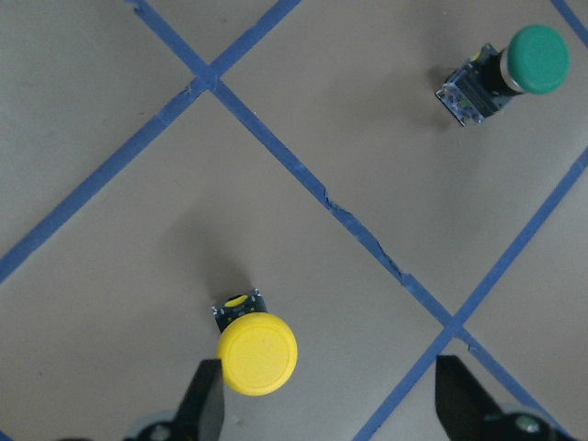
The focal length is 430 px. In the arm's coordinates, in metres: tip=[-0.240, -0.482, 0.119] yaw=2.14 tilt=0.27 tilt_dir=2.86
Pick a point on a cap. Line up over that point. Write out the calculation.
Cap: at (258, 349)
Going straight down, the gripper lands at: (301, 347)
Error right in the picture: about -0.021 m
Error up in the picture: about 0.000 m
Picture right, in the arm's axes = (cos(yaw), sin(yaw)) = (cos(2.14), sin(2.14)) = (-0.539, 0.842)
Picture up, in the arm's axes = (-sin(yaw), cos(yaw)) = (-0.842, -0.539)
Move = error right * picture right + error up * picture up = -0.021 * (-0.539, 0.842) + 0.000 * (-0.842, -0.539) = (0.011, -0.018) m
New position = tip + move = (-0.240, -0.482) + (0.011, -0.018) = (-0.229, -0.500) m
Distance to move = sqrt(0.011^2 + (-0.018)^2) = 0.021 m
Lined up already (within 0.02 m)? 0.021 >= 0.02, so no
